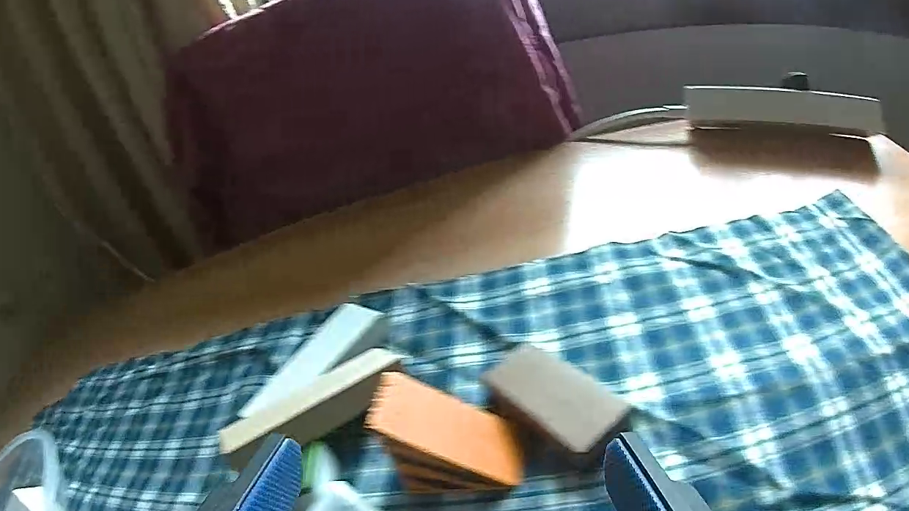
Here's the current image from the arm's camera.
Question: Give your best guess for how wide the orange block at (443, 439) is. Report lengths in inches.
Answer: Roughly 1.4 inches.

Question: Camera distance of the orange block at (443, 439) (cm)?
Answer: 15.7 centimeters.

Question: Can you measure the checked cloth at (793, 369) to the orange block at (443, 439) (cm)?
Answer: Roughly 14.5 centimeters.

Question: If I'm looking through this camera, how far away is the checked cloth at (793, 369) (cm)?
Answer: Around 14.6 centimeters.

